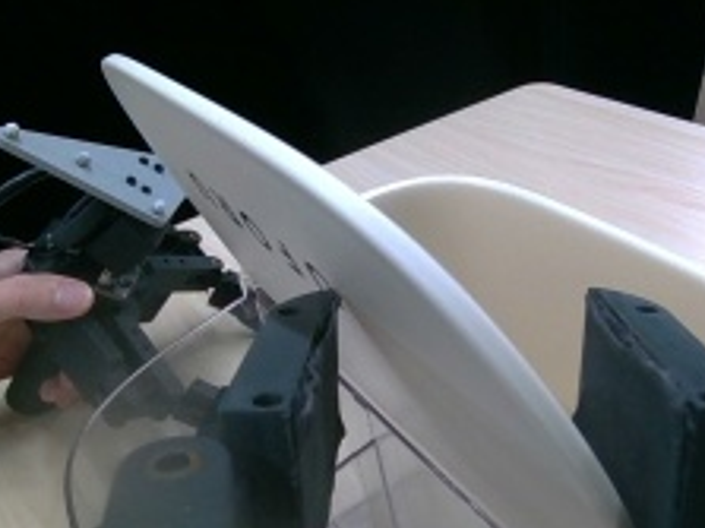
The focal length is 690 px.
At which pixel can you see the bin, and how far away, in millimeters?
[592,270], 199 millimeters

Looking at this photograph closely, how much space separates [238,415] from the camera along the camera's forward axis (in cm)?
7.2

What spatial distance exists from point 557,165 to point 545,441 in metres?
0.485

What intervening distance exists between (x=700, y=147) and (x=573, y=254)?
0.390m

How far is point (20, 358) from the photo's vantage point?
37.7 centimetres

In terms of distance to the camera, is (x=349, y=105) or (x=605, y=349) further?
(x=349, y=105)

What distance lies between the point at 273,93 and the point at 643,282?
830mm

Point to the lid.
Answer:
(399, 305)

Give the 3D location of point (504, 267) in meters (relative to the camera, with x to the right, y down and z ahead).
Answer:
(0.052, 0.001, 0.232)

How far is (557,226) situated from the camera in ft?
0.679

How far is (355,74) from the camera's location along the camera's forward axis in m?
1.010

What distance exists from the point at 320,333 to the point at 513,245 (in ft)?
0.486

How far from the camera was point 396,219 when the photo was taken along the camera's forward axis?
0.791 feet

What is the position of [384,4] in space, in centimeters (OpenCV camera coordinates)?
(4.7, -36.3, 98.5)

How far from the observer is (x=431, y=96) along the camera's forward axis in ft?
3.587

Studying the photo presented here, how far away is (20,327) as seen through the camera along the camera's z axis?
374 millimetres

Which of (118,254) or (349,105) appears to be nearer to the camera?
(118,254)

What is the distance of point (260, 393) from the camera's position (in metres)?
0.075

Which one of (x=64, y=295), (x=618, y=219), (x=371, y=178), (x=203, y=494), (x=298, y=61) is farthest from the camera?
(x=298, y=61)
